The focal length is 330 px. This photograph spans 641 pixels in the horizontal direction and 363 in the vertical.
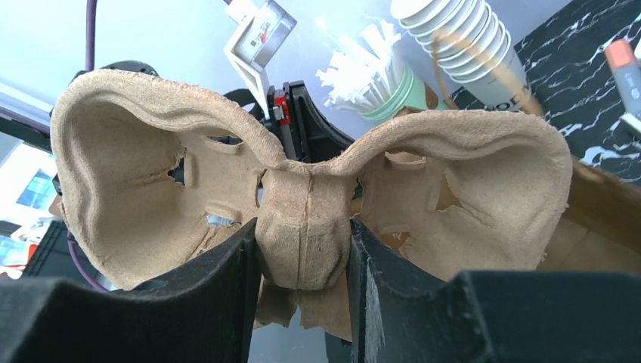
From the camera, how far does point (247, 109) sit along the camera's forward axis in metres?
0.257

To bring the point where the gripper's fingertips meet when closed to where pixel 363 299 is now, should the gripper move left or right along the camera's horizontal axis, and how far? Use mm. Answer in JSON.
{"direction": "right", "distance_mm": 18}

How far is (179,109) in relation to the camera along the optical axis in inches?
4.27

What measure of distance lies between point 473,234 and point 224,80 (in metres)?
0.567

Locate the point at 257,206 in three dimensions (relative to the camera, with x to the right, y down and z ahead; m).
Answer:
(-0.029, 0.010, 0.151)

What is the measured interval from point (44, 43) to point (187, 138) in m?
0.603

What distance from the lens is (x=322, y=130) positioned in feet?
0.822

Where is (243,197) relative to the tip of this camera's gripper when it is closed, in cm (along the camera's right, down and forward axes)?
(-2.8, -1.2, 0.4)

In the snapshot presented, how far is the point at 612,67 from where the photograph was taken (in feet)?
1.346

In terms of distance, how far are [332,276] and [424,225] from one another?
59 millimetres

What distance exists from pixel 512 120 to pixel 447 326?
0.094m

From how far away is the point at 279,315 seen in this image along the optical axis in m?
0.130

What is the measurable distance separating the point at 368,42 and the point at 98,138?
477mm

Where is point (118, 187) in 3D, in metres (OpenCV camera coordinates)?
(-0.089, 0.001, 0.142)

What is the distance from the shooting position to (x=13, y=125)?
24.28 inches

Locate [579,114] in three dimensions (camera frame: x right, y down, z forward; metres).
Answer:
(0.341, -0.093, 0.428)

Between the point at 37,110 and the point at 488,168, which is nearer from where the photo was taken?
the point at 488,168

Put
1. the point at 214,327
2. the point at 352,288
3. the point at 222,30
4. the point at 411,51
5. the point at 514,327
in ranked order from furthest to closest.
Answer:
1. the point at 411,51
2. the point at 222,30
3. the point at 352,288
4. the point at 214,327
5. the point at 514,327

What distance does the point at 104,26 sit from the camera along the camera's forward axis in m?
0.523

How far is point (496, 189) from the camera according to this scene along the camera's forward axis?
13.5cm

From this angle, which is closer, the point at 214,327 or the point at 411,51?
the point at 214,327

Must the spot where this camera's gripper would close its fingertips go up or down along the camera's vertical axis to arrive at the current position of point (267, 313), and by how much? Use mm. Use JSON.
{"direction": "down", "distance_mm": 33}

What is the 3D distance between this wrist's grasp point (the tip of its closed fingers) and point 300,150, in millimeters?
107

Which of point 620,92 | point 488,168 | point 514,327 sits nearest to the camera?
point 514,327

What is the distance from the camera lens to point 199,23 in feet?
1.738

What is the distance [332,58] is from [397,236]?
1.452 ft

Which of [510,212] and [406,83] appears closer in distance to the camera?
[510,212]
